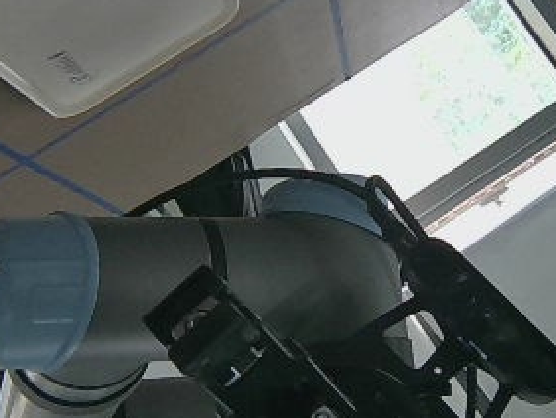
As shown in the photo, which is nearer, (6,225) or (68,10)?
(6,225)

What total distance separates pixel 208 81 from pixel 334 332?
0.689 m

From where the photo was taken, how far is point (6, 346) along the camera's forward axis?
450 millimetres

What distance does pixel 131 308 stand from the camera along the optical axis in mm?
462

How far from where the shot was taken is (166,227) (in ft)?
1.606

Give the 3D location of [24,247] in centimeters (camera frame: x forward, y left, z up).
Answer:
(44.9, 11.8, -1.8)

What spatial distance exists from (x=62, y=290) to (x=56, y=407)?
0.404ft

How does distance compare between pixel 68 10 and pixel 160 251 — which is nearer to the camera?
pixel 160 251

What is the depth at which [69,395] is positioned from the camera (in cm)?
52.7

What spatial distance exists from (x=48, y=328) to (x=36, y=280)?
2.4 centimetres

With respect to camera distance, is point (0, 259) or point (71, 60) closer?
point (0, 259)

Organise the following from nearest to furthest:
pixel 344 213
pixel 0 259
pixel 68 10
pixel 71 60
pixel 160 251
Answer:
pixel 0 259, pixel 160 251, pixel 344 213, pixel 68 10, pixel 71 60

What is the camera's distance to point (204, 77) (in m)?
1.115

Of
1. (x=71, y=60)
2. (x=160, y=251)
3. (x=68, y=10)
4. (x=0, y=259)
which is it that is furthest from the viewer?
(x=71, y=60)

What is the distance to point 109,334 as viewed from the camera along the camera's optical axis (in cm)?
46.3

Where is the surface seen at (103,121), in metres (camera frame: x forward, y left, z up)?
(1.066, 0.195, 0.099)

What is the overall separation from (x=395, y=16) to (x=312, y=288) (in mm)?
871

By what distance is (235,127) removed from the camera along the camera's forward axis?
1.336 meters

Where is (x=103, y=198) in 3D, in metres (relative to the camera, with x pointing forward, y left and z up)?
(1.290, 0.236, 0.015)

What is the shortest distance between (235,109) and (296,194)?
30.06 inches

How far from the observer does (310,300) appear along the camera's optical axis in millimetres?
487

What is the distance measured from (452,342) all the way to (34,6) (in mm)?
524

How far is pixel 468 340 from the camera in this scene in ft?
1.303
